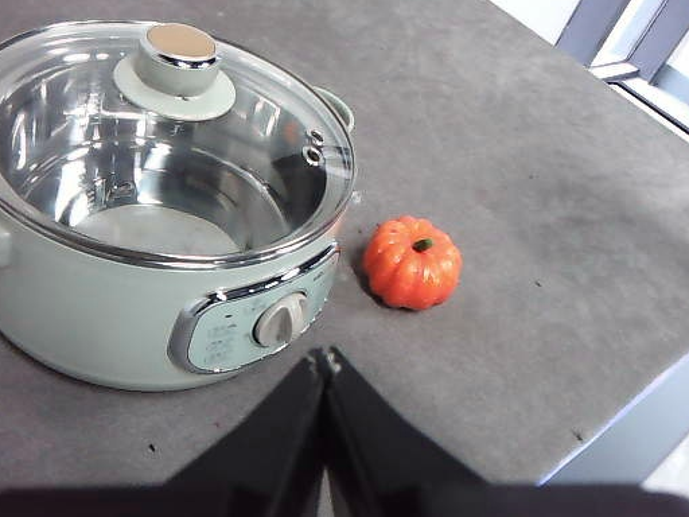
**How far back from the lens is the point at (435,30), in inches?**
About 38.0 inches.

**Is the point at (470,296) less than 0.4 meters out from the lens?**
No.

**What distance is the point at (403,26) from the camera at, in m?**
About 0.942 meters.

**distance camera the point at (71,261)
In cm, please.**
About 30.0 centimeters.

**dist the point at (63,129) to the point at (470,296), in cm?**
About 36.0 centimeters.

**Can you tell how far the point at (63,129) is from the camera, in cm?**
About 41.9 centimeters.

